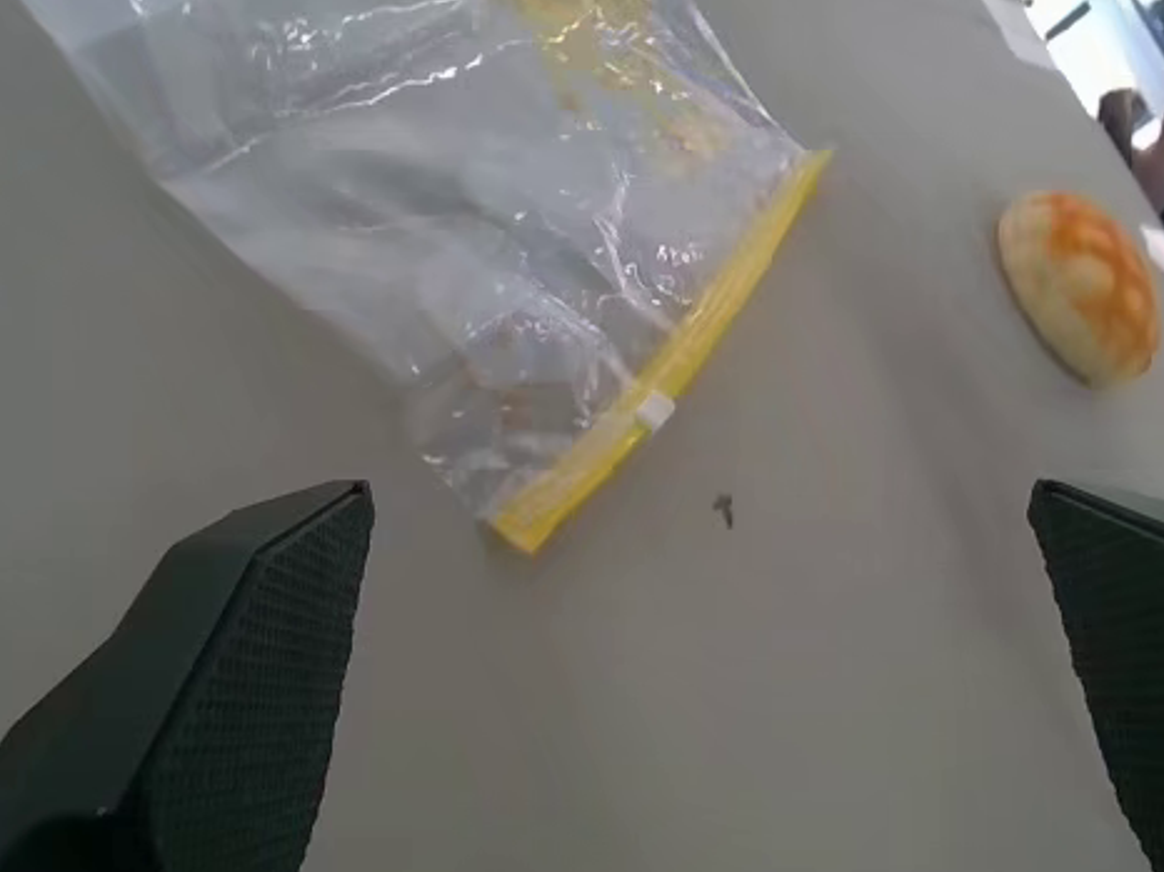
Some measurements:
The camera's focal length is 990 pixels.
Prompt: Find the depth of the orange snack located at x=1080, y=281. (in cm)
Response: 41.7 centimeters

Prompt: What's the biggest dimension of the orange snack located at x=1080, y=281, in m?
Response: 0.094 meters

